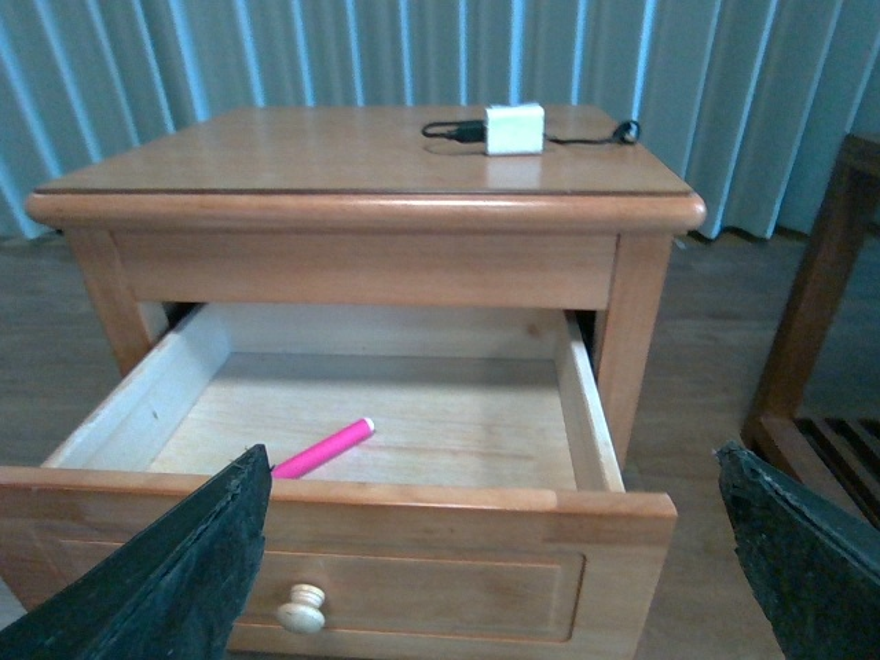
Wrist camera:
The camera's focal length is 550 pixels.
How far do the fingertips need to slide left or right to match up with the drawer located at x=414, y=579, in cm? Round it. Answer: left: 2 centimetres
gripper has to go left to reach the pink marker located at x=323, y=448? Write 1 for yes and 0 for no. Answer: 1
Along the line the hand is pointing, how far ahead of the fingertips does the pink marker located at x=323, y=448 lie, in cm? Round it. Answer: roughly 25 centimetres
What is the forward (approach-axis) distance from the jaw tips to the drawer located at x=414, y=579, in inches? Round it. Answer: roughly 4 inches
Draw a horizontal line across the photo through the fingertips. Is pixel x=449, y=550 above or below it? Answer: below
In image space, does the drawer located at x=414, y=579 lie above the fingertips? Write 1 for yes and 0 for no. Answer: 0
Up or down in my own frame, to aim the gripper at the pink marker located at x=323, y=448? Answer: down
